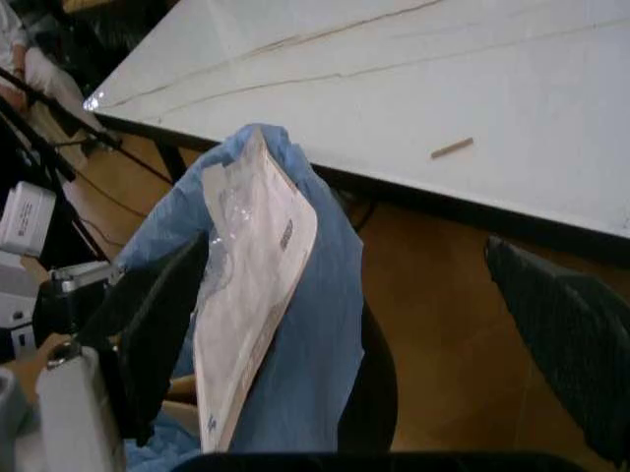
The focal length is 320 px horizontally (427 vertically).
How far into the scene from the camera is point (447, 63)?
339mm

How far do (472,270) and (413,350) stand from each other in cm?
28.4

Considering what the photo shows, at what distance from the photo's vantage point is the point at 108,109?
2.220 ft

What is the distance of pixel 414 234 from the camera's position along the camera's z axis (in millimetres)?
1196

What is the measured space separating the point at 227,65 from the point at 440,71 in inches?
14.35

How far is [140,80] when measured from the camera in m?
0.69

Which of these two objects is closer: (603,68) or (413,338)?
(603,68)

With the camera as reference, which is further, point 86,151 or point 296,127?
point 86,151

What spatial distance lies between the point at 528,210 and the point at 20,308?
1.252 feet

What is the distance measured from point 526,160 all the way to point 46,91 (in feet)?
8.76

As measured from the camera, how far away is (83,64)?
2.12 m

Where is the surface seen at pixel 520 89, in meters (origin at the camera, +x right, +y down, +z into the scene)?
(0.187, -0.099, 0.285)

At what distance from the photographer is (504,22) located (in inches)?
13.23

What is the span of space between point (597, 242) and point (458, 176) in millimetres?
96

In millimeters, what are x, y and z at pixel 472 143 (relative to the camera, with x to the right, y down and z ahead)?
(140, -61, 276)

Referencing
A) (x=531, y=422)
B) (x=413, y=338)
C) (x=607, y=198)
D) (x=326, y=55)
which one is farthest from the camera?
(x=413, y=338)

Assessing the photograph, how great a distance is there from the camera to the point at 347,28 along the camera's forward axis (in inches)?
17.98

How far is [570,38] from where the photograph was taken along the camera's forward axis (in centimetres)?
29.1

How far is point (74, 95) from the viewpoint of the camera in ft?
6.87

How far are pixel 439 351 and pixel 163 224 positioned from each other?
90.0cm

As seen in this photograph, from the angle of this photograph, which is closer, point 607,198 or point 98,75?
point 607,198

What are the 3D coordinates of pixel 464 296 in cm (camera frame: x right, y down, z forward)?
(48.9, 14.3, 102.4)

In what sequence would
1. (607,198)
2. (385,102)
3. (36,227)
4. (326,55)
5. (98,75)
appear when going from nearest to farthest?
(607,198), (36,227), (385,102), (326,55), (98,75)
